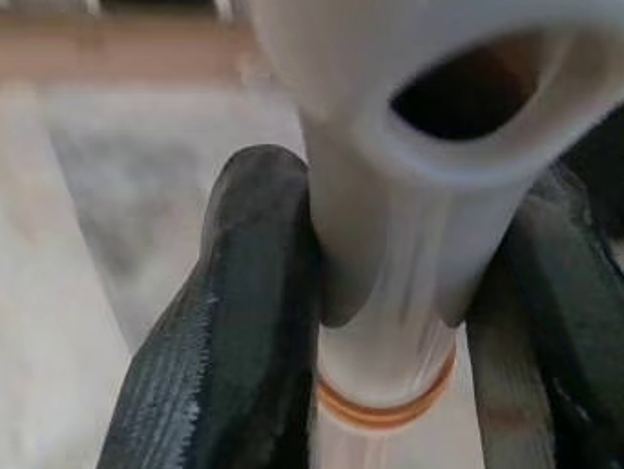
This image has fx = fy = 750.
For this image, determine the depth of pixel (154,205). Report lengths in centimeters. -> I'd say 103.3 centimeters.
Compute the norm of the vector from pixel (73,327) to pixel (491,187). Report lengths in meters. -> I get 0.907 meters.
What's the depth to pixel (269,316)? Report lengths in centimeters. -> Around 6.6 centimeters.
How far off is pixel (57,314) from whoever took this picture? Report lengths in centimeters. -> 91.3 centimeters from the camera.
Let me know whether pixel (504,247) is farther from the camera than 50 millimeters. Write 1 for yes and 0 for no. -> 1
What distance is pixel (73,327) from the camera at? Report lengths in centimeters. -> Around 91.2 centimeters.
